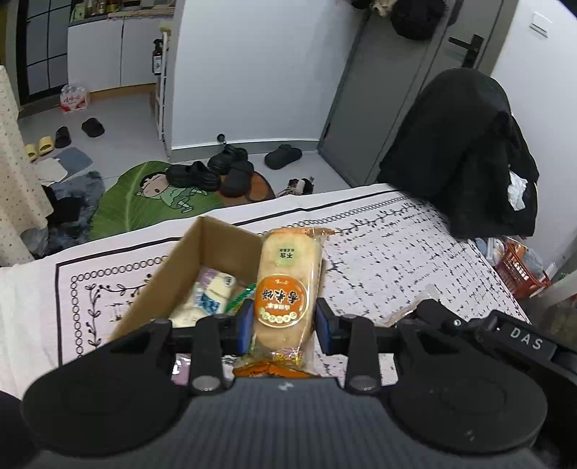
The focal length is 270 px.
1. Looking at this photo, what's the depth of the cardboard box at pixel column 216, row 245? Reply in plain English.
Its depth is about 0.310 m.
2. How far is the desk at pixel column 396, row 245 from where the picture was taken? Reply in plain English.
0.455 m or so.
3. Give the depth of point column 140, row 133 relative to the camera. Reply in plain English.
Maybe 1.349 m.
4. Work out how far point column 401, row 82 is from the camera's viewpoint. Reply in plain English.
0.998 m, roughly.
5. How far is point column 247, row 90 located from the desk at pixel column 396, row 245? Reply in plain English.
They're about 1.073 m apart.
6. How far off is the rice cracker pack at pixel column 286, row 289 from the cardboard box at pixel column 216, row 245? Reply in plain English.
I'd say 0.197 m.
